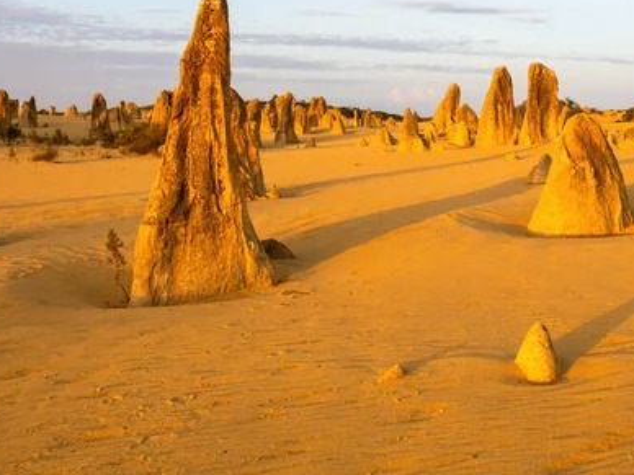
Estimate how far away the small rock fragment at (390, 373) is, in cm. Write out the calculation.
Edges: (377, 382), (405, 367)
Actual span ≈ 24.2 cm
Apparent span = √((405 - 377)² + (382 - 367)²) = 32 px
Focal length ≈ 750 px
Distance from the camera = focal length · actual span / apparent span = 750 · 24.2 / 32 = 567.2 cm
